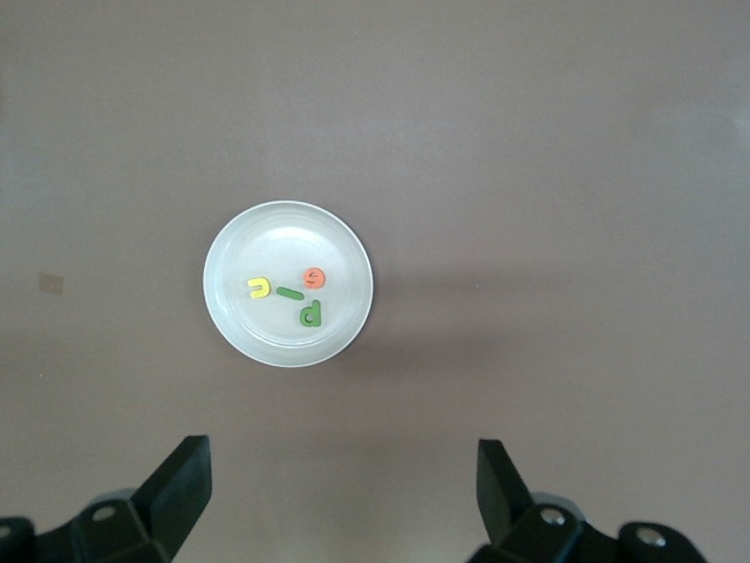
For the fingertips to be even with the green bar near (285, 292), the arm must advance 0.392 m.
